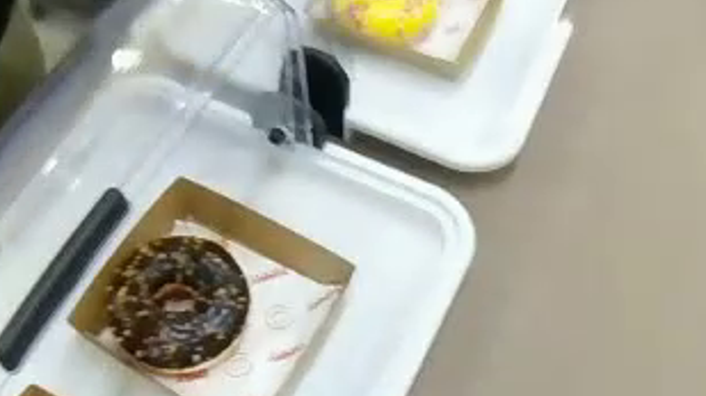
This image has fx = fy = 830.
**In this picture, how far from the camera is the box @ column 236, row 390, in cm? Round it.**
Approximately 51 cm.

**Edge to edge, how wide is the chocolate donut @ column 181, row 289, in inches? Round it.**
Approximately 3 in.

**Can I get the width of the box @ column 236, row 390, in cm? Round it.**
Approximately 14 cm.

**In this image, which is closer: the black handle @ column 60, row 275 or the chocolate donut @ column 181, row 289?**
The black handle.

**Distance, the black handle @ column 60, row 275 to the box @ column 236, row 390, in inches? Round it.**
Approximately 8 in.

